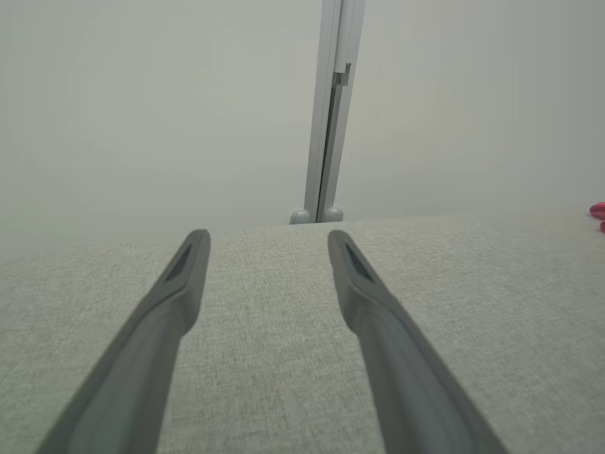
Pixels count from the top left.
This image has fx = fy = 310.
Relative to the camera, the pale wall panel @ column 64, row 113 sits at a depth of 418 millimeters.
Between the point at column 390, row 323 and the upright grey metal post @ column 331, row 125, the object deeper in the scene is the upright grey metal post @ column 331, row 125.
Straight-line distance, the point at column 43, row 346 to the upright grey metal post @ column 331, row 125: 516 millimeters.
